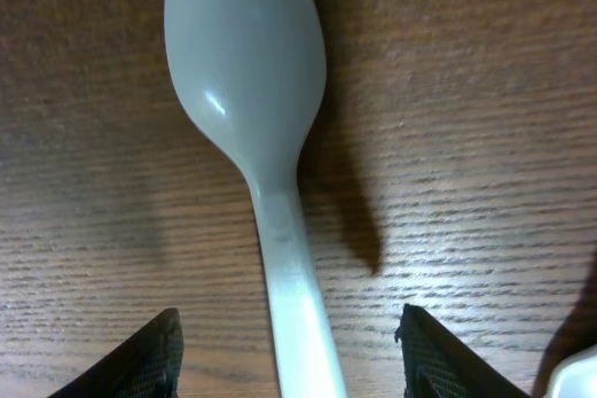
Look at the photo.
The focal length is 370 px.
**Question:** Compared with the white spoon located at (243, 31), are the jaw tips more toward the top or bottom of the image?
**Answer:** bottom

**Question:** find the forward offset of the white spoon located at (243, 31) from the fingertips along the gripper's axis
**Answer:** 0.008 m

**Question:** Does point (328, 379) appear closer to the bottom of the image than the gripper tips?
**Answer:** yes

